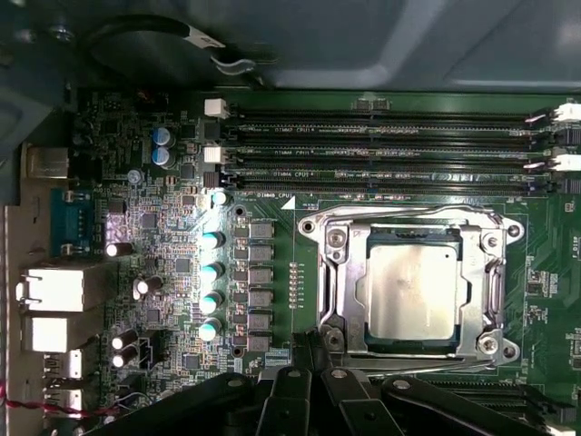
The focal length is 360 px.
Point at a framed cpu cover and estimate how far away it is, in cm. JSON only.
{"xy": [354, 283], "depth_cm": 16.0}
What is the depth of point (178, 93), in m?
0.168
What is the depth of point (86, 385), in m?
0.162
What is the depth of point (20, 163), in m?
0.141
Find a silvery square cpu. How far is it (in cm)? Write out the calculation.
Location: (410, 292)
Endpoints: (412, 244), (412, 340)
Apparent size = 340 - 244 = 96 px
True size ~ 4.2 cm
Distance = focal length * true size / apparent size = 360 * 4.2 / 96 = 15.8 cm
